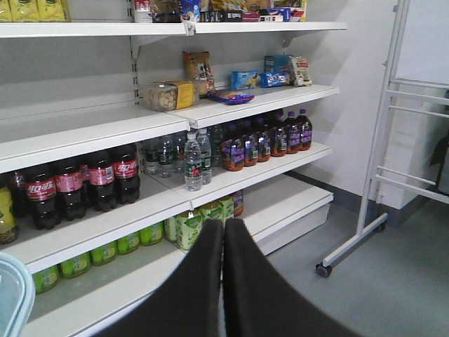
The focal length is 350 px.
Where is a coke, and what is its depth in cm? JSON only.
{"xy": [102, 196], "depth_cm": 114.5}
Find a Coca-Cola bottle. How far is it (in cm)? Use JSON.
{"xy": [39, 182], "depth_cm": 101.8}
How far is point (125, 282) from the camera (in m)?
1.216
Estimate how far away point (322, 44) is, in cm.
183.0
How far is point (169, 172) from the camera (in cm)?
143.7
